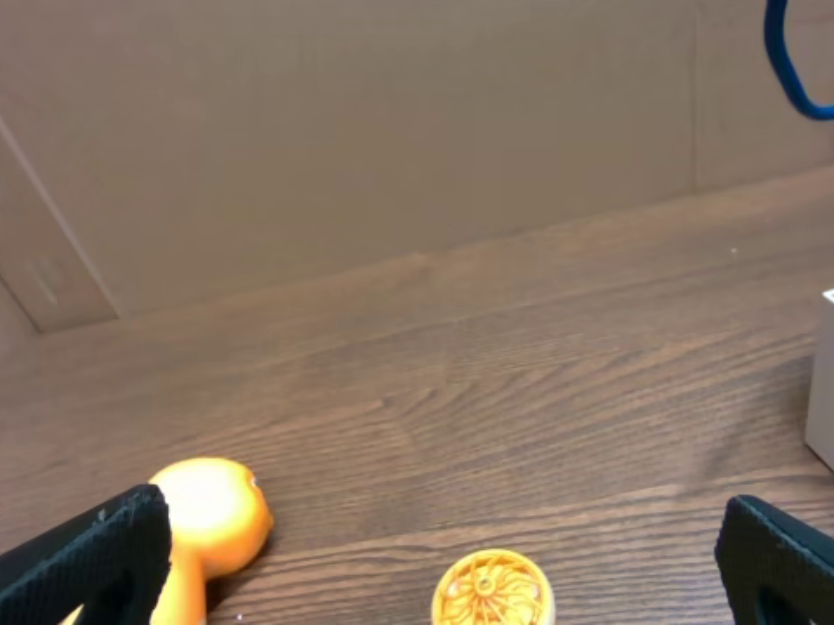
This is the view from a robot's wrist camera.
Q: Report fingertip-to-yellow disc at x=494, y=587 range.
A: Looks like 16.5 cm.
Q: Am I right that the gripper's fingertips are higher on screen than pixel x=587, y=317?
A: No.
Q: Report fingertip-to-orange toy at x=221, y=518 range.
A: Looks like 22.7 cm.
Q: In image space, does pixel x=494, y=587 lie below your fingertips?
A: Yes.
